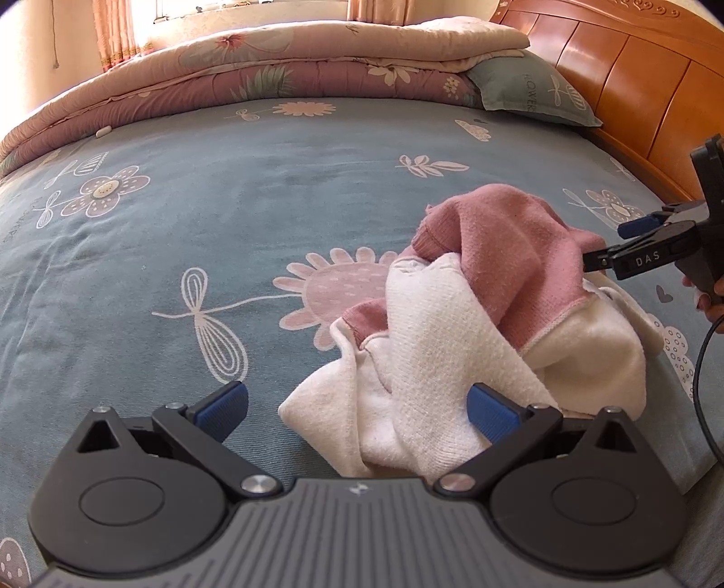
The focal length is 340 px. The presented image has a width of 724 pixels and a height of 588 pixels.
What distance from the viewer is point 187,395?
221 mm

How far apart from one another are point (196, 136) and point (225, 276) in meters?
0.460

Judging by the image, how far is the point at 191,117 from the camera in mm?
674

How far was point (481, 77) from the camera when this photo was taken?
0.779 m

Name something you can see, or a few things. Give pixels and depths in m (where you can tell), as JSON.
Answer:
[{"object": "blue-green pillow", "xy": [530, 90], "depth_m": 0.719}, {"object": "blue flowered bedsheet", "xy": [272, 190], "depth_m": 0.416}, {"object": "wooden headboard", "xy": [633, 68]}, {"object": "folded quilt", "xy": [253, 72], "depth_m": 0.708}]

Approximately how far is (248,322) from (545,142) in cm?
82.4

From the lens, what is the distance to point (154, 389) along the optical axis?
22.1 centimetres

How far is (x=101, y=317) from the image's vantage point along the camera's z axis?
0.258 m

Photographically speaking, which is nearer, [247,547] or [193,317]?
[247,547]

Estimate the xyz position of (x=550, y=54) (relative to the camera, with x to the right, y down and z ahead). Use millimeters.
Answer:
(735, -979, 876)

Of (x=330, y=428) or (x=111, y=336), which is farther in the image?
(x=111, y=336)

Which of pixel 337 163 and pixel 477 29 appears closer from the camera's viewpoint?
pixel 337 163

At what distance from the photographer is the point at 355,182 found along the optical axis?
443 millimetres

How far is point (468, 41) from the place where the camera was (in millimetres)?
732

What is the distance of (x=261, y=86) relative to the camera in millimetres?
732

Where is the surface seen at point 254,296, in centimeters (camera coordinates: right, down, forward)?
(-9.3, -1.0, 29.0)

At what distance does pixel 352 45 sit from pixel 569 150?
636 millimetres

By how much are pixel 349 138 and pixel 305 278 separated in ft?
1.229
